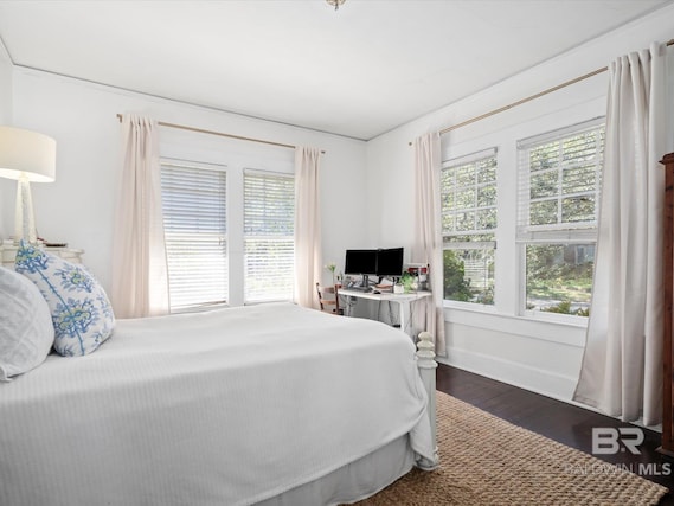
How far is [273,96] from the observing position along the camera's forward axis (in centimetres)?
356

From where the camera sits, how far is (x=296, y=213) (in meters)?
4.30

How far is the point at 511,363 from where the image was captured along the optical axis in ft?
10.6

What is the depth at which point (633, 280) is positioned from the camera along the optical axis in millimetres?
2374

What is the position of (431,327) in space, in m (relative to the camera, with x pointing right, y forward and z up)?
(1.00, 3.74, -0.79)

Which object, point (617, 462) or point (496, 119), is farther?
point (496, 119)

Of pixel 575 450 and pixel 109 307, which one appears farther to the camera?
pixel 575 450

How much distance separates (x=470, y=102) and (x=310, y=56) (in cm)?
175

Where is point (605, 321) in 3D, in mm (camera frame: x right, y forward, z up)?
(1916, 2537, -489)

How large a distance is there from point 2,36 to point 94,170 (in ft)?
3.59

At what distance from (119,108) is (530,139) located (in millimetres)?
3828

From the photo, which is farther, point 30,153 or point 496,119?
point 496,119

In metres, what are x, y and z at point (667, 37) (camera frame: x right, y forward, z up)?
(2.15, 2.33, 1.41)

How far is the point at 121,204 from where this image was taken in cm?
327

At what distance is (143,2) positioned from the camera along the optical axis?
2.20m

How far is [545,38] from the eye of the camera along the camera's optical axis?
2.64 meters

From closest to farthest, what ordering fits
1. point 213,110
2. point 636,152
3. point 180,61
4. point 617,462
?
point 617,462 < point 636,152 < point 180,61 < point 213,110

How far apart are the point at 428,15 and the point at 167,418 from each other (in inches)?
107

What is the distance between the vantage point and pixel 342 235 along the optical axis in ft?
15.7

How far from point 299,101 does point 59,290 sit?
9.73 feet

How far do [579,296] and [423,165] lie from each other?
1987mm

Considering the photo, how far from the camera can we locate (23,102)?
9.69ft

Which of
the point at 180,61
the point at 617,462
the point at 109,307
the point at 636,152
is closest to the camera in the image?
the point at 109,307
